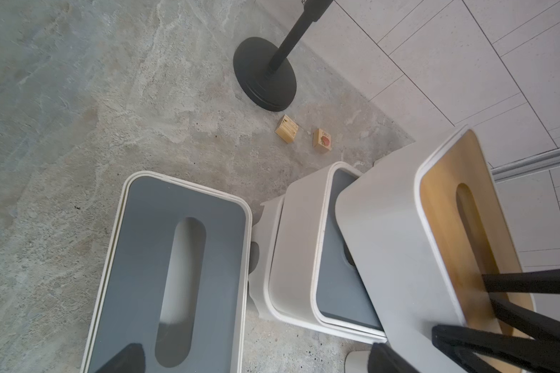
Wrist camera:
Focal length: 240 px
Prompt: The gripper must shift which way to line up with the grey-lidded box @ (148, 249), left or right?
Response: Left, judging by the image.

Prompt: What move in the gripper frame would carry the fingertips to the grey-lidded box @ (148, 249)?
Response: It's 3.6 inches left, 1.0 inches down and 4.1 inches forward in the gripper's frame.

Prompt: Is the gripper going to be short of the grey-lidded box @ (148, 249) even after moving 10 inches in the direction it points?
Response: No.

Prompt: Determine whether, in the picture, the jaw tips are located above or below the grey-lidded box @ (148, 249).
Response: The jaw tips appear below the grey-lidded box @ (148, 249) in the picture.

